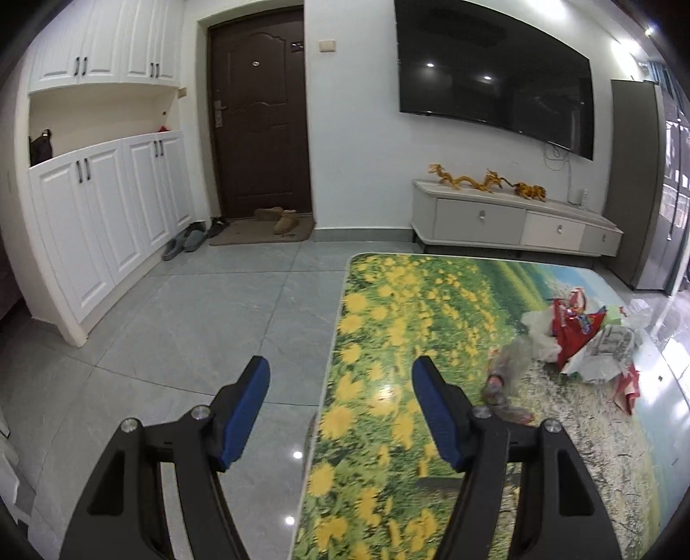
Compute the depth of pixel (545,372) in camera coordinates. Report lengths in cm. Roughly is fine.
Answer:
22 centimetres
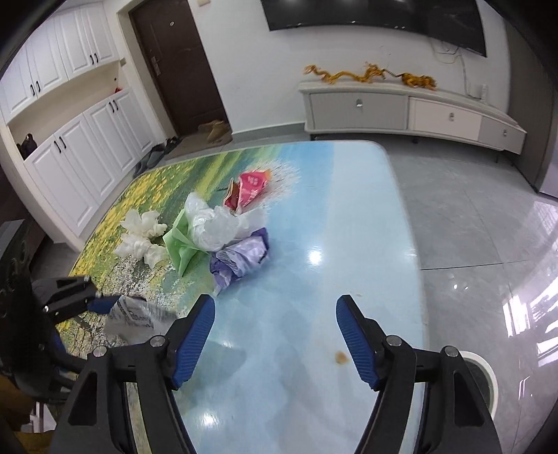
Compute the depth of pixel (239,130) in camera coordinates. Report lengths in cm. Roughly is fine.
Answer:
150 centimetres
